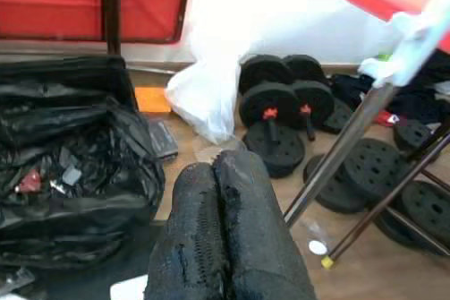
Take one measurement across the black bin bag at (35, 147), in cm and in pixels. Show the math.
Physical span ≈ 45.9 cm
Edge pixels: (35, 63), (35, 266)
Apparent span = 266 - 63 = 203 px
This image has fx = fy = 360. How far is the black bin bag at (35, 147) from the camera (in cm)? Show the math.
Depth = focal length × physical span / apparent span = 360 × 45.9 / 203 = 81.4 cm
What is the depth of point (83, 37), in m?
1.150
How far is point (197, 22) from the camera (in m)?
1.245
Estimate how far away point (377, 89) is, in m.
0.383
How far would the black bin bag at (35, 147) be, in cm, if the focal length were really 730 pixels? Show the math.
Depth = focal length × physical span / apparent span = 730 × 45.9 / 203 = 165.1 cm
